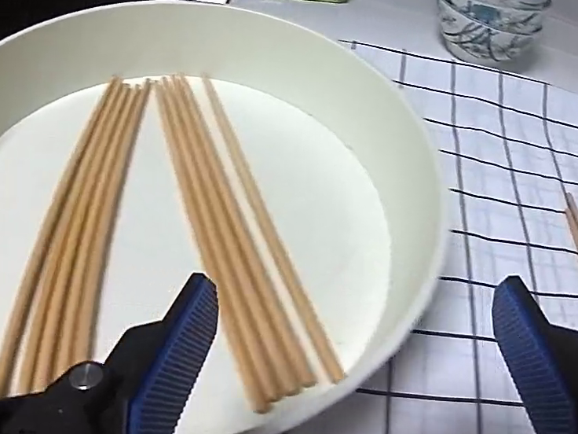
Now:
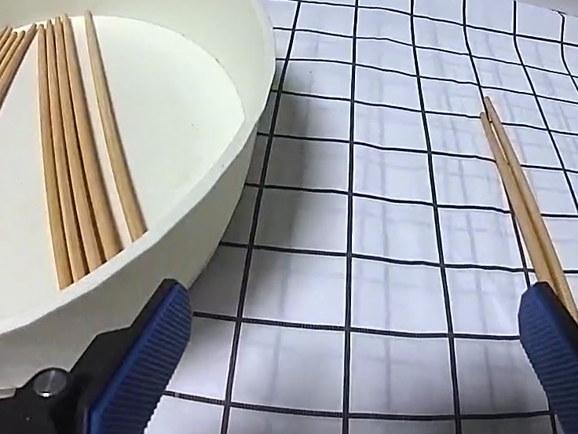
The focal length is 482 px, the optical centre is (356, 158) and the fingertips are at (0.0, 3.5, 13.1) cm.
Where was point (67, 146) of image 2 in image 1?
[217, 218]
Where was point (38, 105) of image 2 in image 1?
[172, 168]
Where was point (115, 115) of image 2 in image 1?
[259, 192]
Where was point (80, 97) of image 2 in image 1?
[218, 167]
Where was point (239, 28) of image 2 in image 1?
[380, 120]
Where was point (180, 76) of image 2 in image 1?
[314, 158]
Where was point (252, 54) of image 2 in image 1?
[397, 148]
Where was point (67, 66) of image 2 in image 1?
[197, 131]
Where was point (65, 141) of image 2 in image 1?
[213, 213]
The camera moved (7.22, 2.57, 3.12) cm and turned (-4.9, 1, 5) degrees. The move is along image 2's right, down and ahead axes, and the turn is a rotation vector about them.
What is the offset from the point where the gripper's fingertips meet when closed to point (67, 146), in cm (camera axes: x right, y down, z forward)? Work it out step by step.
Same point in image 1: (217, 218)
Lens distortion: too large to triangulate
Estimated depth ~ 21.2 cm
Right of the camera ~ -14.6 cm
Down from the camera ~ -0.6 cm
From the fingertips = (right, down, depth) - fingertips = (-14.6, -0.6, 21.2) - (0.0, 3.5, 13.1) = (-14.6, -4.1, 8.1) cm
Between the fingers? no
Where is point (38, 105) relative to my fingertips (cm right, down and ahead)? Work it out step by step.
Same point in image 1: (172, 168)
Lens distortion: too large to triangulate
Estimated depth ~ 23.5 cm
Right of the camera ~ -18.5 cm
Down from the camera ~ -3.0 cm
From the fingertips = (right, down, depth) - fingertips = (-18.5, -3.0, 23.5) - (0.0, 3.5, 13.1) = (-18.5, -6.5, 10.4) cm
Between the fingers? no
